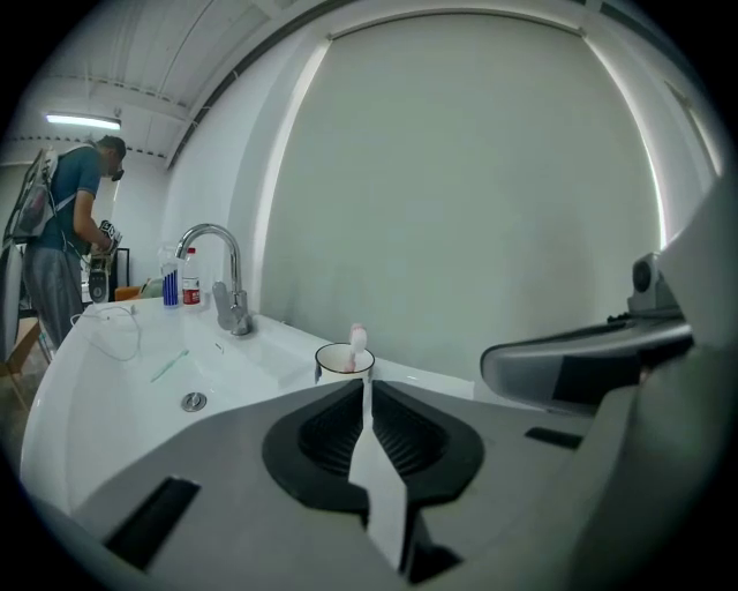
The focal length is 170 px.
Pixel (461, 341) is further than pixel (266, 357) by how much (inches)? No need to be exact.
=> 4 inches
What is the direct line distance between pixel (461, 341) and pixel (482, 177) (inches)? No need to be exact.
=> 17 inches
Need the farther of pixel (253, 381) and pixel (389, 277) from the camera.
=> pixel (389, 277)
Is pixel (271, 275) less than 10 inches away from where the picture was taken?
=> no
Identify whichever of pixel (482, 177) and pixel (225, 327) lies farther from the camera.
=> pixel (482, 177)
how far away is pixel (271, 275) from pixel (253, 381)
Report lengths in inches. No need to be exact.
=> 18 inches
